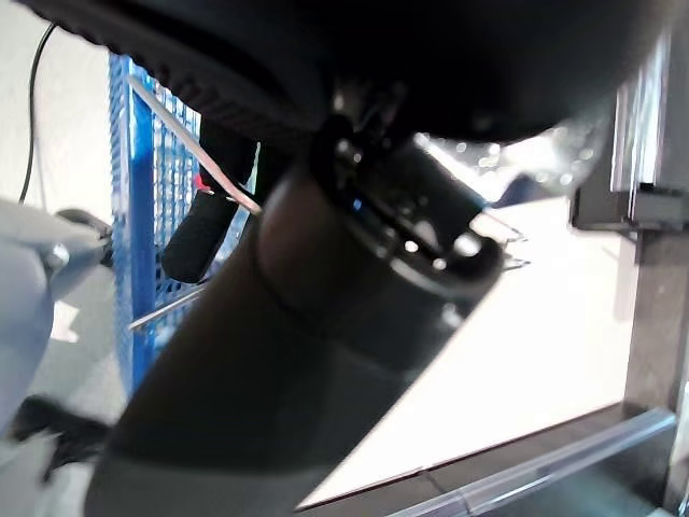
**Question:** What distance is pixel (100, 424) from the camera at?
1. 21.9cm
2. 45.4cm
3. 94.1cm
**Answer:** 2

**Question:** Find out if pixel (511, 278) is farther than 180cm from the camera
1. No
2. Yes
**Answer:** 1

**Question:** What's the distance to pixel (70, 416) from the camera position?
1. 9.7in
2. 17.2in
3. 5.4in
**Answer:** 2

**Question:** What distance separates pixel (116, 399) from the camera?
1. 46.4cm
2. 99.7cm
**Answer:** 1

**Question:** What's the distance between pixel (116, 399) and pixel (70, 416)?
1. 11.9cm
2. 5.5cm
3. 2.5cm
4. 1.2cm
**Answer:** 2

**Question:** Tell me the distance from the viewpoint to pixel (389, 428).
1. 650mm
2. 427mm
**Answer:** 1

